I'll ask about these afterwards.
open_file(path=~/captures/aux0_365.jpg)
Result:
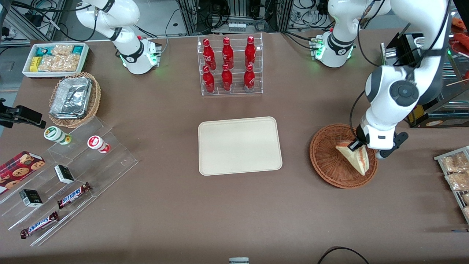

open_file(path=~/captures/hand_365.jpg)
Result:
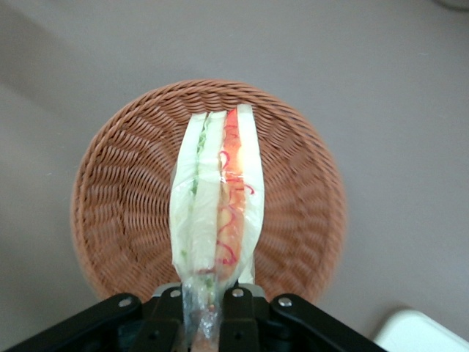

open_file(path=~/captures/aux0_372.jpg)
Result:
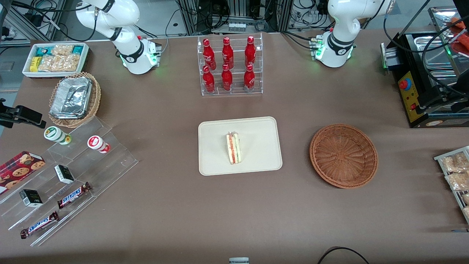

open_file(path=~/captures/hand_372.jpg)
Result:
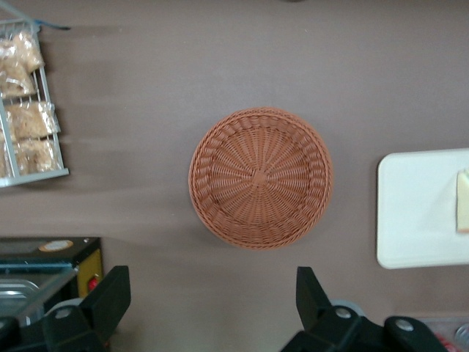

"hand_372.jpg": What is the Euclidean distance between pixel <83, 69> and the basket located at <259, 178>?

441 mm

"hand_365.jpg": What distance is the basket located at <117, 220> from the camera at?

343 mm

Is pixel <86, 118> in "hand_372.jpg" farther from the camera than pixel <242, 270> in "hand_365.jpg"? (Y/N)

Y

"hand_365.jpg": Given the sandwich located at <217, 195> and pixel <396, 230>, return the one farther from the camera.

pixel <396, 230>

